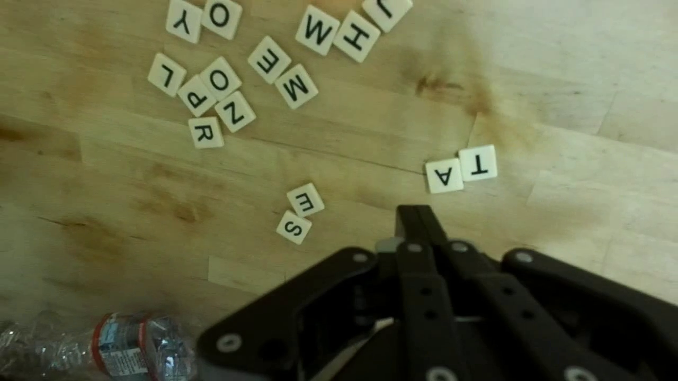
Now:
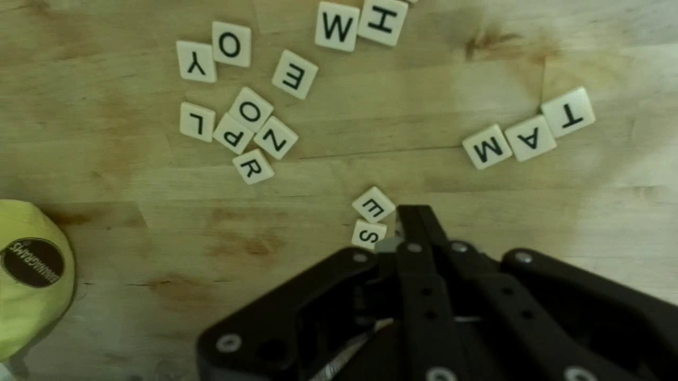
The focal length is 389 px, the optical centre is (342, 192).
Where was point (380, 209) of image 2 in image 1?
[310, 205]
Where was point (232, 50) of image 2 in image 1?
[220, 20]
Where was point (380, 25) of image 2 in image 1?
[353, 41]
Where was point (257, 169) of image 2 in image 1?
[209, 135]
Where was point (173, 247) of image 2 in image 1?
[101, 190]
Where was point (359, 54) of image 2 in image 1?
[330, 60]
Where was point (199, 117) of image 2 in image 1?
[170, 71]
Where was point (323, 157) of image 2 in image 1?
[273, 142]
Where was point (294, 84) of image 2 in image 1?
[266, 68]
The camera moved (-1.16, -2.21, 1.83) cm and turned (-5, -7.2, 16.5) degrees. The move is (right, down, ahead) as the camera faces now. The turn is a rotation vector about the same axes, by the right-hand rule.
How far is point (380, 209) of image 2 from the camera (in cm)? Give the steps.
Match in image 1: (310, 205)
Lens distortion: small
With the camera's turn undone = (310, 205) rotated by (5, 7.2, -16.5) degrees = (358, 173)
Shift in y = 173 - 209 = -36 px
Pixels from centre = 173 - 192 = -19 px
Depth = (focal length * move down - pixels from centre * move ahead) / shift = (389 * (-2.21) - (-19) * 1.83) / (-36) = (-859.69 - (-34.77)) / (-36) = -824.92 / (-36) = 22.9 cm
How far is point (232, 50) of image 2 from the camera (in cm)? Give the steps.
Match in image 1: (220, 20)
Lens distortion: small
With the camera's turn undone = (220, 20) rotated by (5, 7.2, -16.5) degrees = (220, 21)
Shift in y = 21 - 50 = -29 px
Pixels from centre = 21 - 192 = -171 px
Depth = (focal length * move down - pixels from centre * move ahead) / shift = (389 * (-2.21) - (-171) * 1.83) / (-29) = (-859.69 - (-312.93)) / (-29) = -546.76 / (-29) = 18.9 cm
